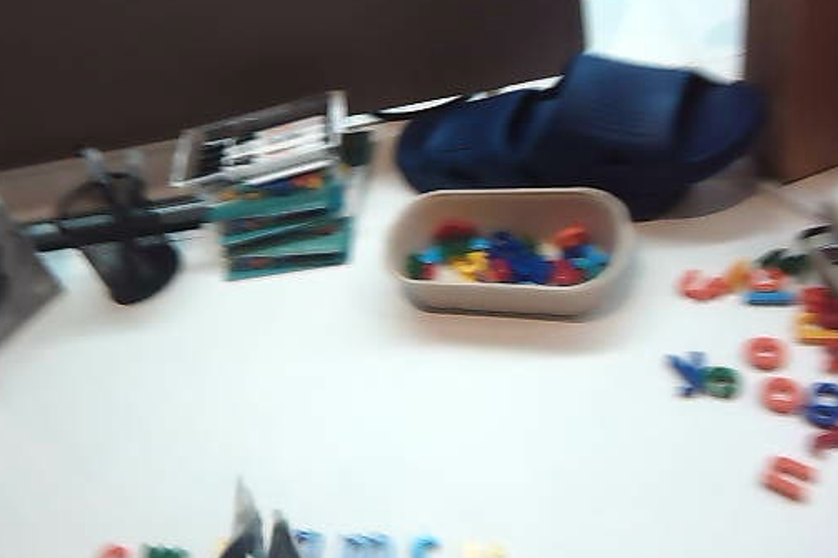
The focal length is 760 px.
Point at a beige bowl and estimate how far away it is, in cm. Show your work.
Location: (530, 210)
Endpoints: (387, 252), (630, 252)
Size in pixels = 630 − 387 = 243 px
Actual size ≈ 18.9 cm
Depth = focal length × actual size ÷ size in pixels = 760 × 18.9 ÷ 243 = 59.1 cm
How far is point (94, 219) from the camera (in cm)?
71.6
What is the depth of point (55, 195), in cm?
92.1
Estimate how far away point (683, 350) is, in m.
0.532
